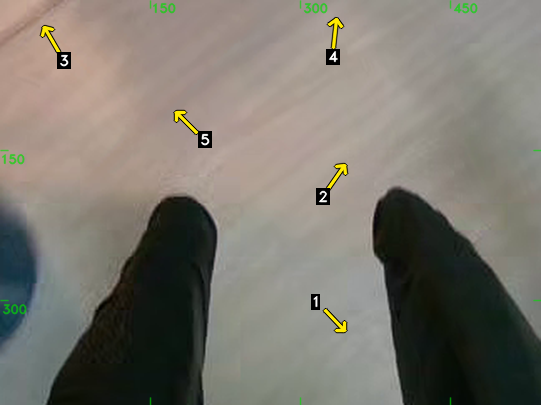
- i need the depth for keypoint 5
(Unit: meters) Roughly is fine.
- 0.82 m.
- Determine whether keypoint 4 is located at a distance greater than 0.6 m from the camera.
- Yes.
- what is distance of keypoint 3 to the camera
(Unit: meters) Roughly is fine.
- 0.87 m.
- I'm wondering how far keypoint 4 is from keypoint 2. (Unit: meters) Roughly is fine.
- 0.18 m.
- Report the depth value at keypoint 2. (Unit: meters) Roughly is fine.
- 0.76 m.
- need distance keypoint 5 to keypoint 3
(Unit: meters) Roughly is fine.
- 0.23 m.
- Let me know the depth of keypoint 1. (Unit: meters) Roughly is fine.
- 0.73 m.
